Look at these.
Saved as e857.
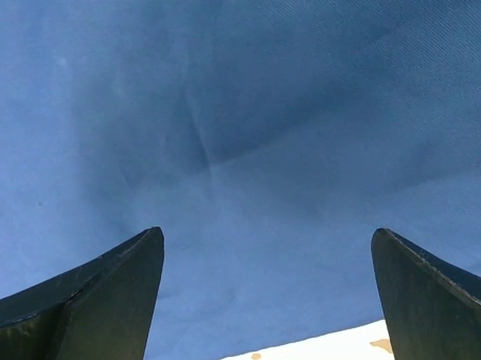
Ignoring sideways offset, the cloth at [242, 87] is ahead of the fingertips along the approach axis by 3.6 cm.
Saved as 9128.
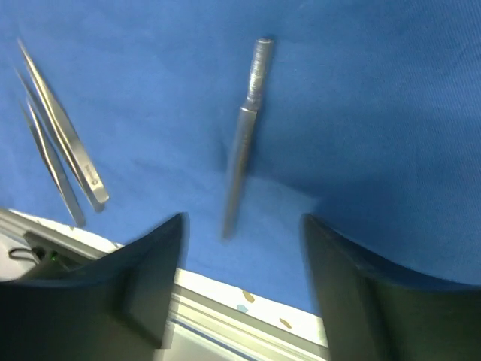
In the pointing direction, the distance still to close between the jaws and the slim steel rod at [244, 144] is 3.3 cm.
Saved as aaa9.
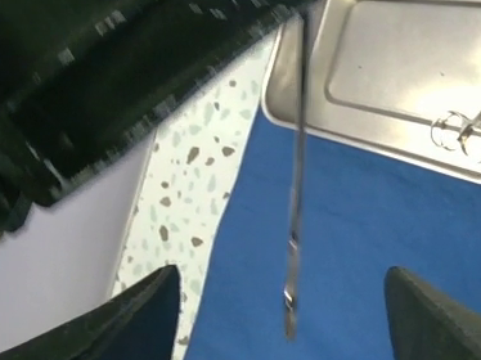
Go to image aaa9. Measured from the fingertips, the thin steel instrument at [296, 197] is 32.2 cm away.
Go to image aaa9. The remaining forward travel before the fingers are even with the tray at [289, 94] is 30.8 cm.
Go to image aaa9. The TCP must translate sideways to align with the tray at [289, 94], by 0.4 cm to the right.
